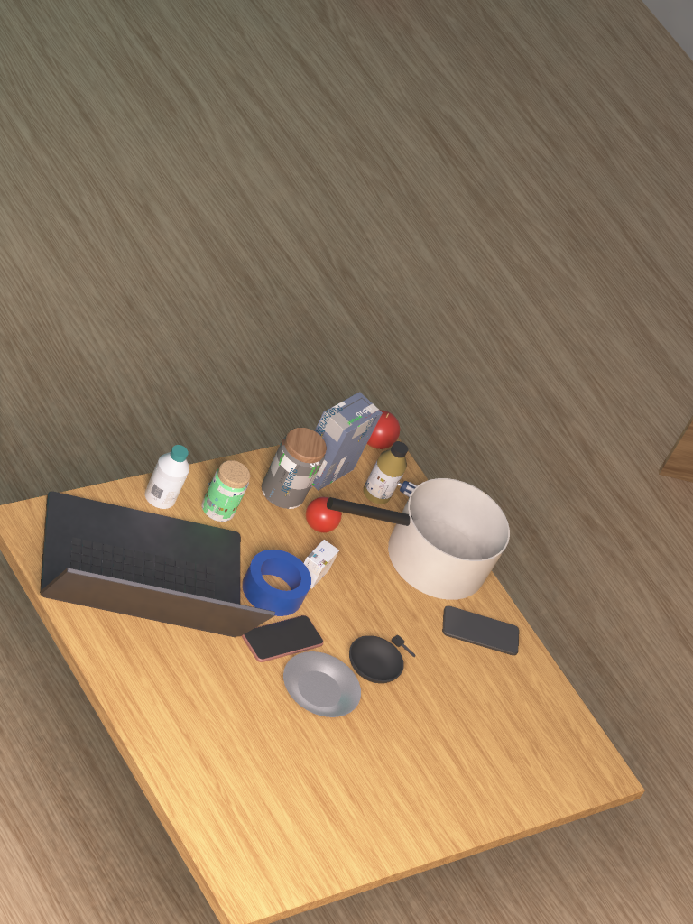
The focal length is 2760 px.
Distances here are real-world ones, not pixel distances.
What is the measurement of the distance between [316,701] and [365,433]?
0.583 m

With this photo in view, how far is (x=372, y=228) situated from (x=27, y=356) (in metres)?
1.134

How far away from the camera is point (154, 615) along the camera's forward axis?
15.650 feet

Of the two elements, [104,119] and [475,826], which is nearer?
[475,826]

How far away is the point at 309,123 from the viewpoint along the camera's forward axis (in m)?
7.202

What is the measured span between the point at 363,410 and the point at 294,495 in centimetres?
20.6

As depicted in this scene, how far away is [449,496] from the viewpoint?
5.162 metres

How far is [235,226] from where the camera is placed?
22.373 ft

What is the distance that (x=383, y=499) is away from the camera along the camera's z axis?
5.183 m

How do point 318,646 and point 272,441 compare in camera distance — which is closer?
point 318,646

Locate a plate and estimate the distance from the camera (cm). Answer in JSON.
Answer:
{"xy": [322, 684], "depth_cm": 483.0}

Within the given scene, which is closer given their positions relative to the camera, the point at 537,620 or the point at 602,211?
the point at 537,620

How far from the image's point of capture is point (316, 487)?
5.158 m

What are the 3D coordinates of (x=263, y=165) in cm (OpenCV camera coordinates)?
(-21.2, -75.3, 701.6)

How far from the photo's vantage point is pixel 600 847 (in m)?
5.850

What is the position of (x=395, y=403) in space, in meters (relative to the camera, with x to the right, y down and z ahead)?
(0.117, -0.139, 6.577)

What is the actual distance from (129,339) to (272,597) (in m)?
1.667

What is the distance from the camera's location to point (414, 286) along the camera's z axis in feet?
22.628
